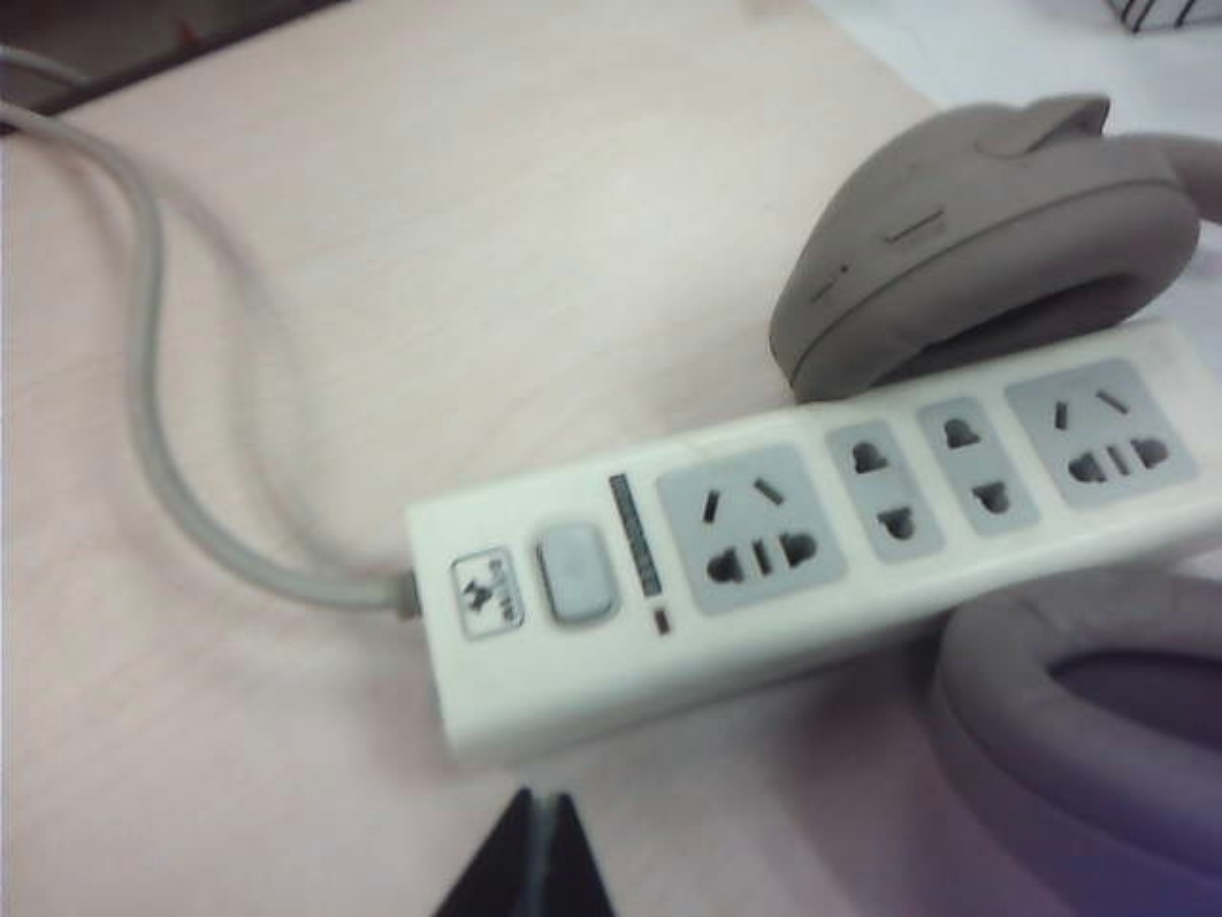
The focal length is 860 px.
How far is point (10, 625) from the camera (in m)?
0.208
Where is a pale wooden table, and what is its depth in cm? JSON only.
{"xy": [480, 230], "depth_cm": 26.8}
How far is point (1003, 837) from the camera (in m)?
0.162
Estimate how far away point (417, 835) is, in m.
0.190
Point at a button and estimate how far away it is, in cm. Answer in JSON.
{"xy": [575, 575], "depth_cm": 18.0}
